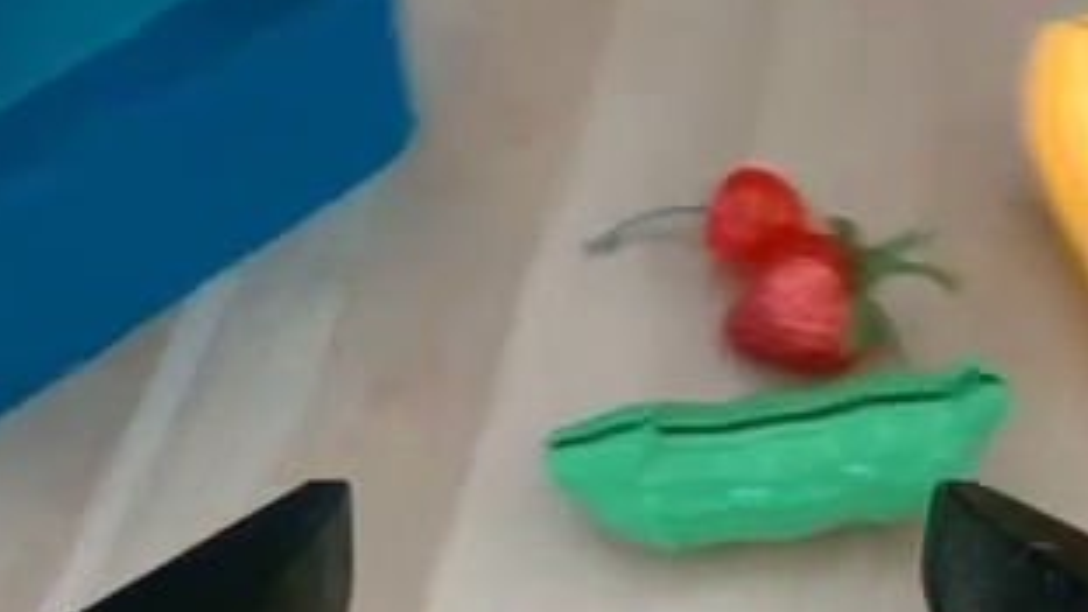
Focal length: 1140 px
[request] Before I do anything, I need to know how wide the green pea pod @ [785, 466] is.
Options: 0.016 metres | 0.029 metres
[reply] 0.029 metres
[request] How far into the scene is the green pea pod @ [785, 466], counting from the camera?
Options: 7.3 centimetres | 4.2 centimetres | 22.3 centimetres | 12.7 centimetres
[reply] 22.3 centimetres
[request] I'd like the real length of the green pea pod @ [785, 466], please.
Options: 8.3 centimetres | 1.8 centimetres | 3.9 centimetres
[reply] 8.3 centimetres
